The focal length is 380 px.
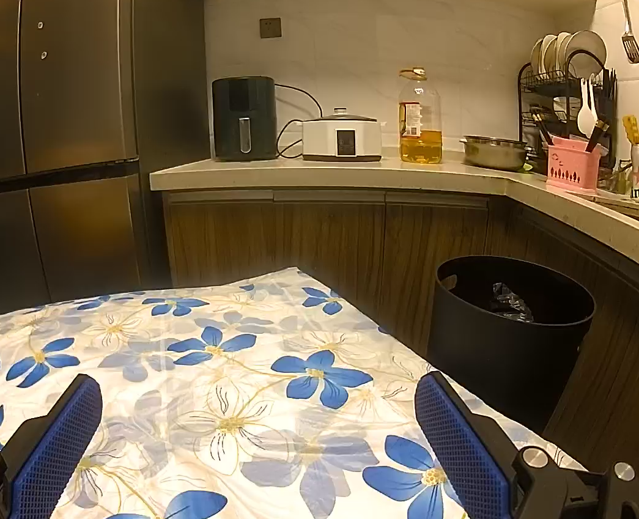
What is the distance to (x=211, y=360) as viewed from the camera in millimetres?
380

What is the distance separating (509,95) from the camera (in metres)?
1.348

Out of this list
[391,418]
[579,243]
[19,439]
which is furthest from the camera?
[579,243]

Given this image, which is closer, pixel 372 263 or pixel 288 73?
pixel 372 263

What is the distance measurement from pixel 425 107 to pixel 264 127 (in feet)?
1.843

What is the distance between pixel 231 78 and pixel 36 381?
1141 millimetres

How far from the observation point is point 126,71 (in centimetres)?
77.6

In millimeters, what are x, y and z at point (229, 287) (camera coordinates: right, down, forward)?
(-158, 49, 648)

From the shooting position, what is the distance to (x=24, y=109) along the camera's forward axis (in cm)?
76.0

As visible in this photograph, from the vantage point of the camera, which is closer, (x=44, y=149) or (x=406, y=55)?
(x=44, y=149)

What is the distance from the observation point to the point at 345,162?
1068mm

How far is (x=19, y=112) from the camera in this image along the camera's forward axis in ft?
2.500

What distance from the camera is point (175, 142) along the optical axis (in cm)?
110.4

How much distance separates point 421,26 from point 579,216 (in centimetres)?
110.7

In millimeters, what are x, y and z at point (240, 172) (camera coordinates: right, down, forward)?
(-201, -226, 943)

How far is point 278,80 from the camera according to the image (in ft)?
4.498

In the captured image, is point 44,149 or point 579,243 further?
point 44,149

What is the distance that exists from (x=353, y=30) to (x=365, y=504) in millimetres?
1528

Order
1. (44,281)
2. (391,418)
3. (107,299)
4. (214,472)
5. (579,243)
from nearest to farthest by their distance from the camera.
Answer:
1. (214,472)
2. (391,418)
3. (107,299)
4. (579,243)
5. (44,281)

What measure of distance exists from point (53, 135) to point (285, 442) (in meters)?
0.976

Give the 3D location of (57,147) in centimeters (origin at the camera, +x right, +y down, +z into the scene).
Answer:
(-68.5, -31.3, 80.0)

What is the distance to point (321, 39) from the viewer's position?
1.319 metres

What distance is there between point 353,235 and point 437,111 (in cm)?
59.9
